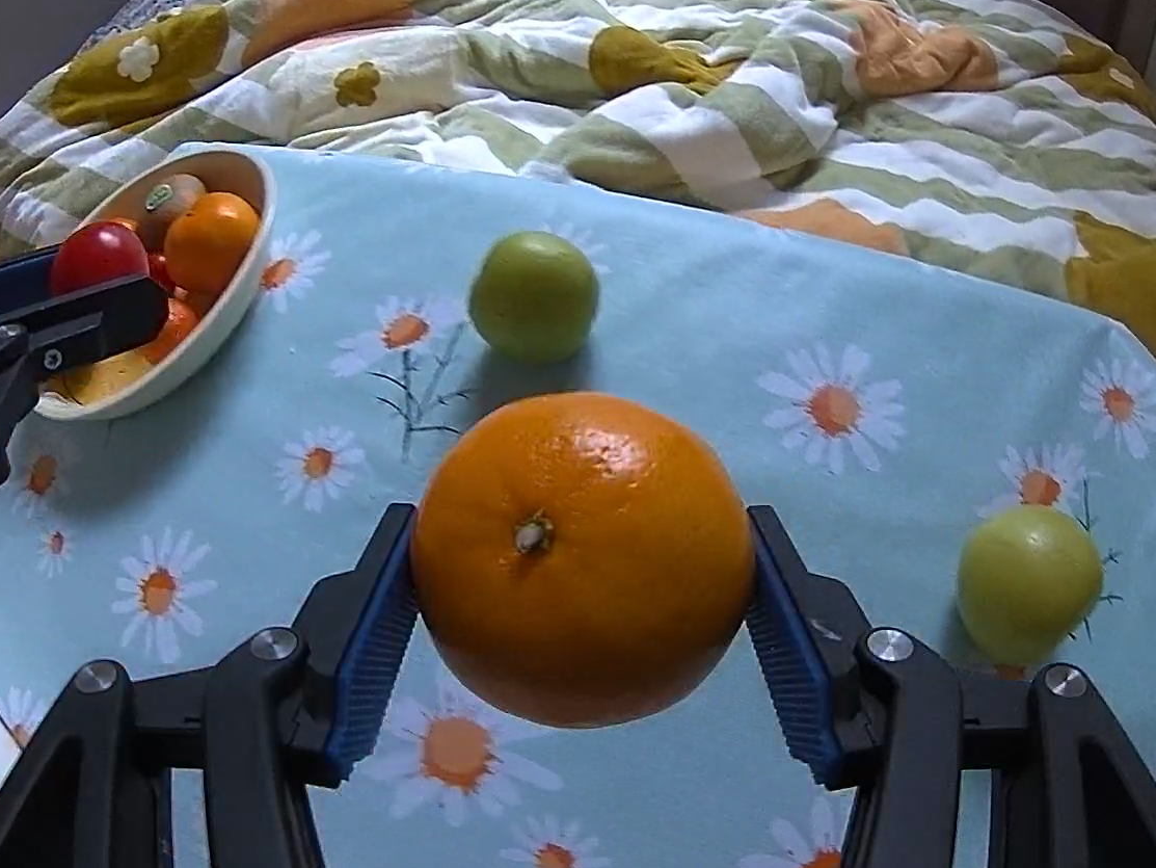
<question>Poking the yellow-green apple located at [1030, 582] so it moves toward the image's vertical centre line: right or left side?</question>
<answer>right</answer>
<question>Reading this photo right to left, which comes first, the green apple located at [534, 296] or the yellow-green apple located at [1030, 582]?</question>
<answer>the yellow-green apple</answer>
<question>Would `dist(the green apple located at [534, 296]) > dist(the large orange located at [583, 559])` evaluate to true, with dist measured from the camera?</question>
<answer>yes</answer>
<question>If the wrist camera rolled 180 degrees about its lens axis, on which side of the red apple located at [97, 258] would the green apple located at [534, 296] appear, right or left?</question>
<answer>left</answer>
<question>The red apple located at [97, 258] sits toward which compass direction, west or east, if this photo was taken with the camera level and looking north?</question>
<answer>west</answer>
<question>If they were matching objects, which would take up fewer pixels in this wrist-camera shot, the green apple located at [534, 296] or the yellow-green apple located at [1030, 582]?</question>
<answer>the green apple</answer>
